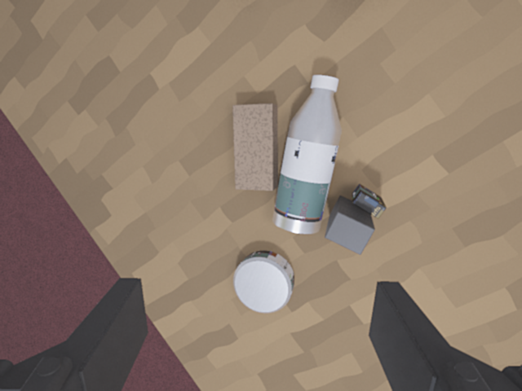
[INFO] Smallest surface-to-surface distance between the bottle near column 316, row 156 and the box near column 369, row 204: 3.0 centimeters
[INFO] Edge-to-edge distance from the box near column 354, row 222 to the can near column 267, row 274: 9.0 centimeters
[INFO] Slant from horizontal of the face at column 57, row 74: 0 deg
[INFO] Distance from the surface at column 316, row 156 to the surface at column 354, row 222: 8.5 centimeters
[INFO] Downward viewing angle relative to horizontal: 71 deg
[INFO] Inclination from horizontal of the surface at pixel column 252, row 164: 0 deg
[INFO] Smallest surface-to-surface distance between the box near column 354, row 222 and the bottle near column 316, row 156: 0.8 centimeters
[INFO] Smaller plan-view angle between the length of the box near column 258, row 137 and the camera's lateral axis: 89 deg
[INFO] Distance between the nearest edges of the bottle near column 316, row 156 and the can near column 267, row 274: 5.8 centimeters
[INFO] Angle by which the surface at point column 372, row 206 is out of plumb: 89 deg
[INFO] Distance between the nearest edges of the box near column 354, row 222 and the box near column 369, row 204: 0.5 centimeters
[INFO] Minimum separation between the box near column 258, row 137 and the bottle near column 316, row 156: 0.7 centimeters
